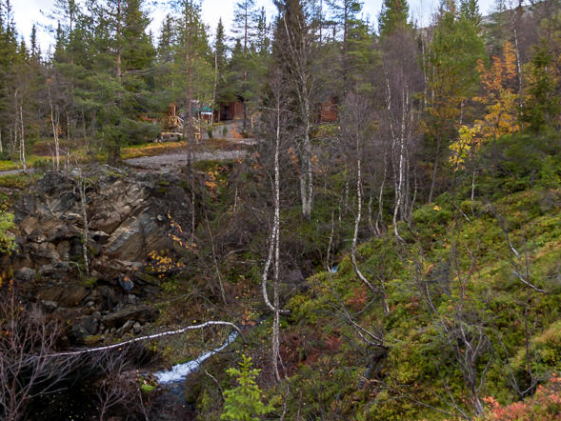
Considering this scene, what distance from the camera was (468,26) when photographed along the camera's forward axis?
3536 centimetres

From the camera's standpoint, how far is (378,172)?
22997 millimetres

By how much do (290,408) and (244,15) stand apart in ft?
142

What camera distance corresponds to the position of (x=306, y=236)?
22.6m

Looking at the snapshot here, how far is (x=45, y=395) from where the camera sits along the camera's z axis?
55.3 ft

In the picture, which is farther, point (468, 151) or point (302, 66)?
point (468, 151)

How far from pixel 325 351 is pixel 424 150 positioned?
15028mm

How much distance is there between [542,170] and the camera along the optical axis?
1931 centimetres

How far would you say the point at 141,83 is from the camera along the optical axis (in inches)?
1053

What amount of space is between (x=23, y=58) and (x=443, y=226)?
40.6m

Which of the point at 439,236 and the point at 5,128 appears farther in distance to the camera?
the point at 5,128

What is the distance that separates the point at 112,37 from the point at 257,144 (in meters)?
11.2

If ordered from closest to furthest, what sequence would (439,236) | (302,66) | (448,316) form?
(448,316), (302,66), (439,236)

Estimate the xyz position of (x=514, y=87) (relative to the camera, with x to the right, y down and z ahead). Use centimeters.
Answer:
(1523, -817, 3480)

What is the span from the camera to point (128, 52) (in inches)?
1141

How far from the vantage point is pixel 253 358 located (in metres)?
14.1

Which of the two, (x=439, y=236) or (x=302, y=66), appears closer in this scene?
(x=302, y=66)

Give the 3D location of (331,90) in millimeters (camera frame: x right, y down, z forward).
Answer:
(2563, -6329, 26108)

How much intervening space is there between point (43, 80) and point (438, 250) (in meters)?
28.9

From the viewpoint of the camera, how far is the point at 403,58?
23155 millimetres

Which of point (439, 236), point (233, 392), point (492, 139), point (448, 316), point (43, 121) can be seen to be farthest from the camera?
point (43, 121)

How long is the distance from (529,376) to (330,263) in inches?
478

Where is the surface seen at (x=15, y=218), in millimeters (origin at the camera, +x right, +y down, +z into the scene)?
(-13623, 413, 23140)
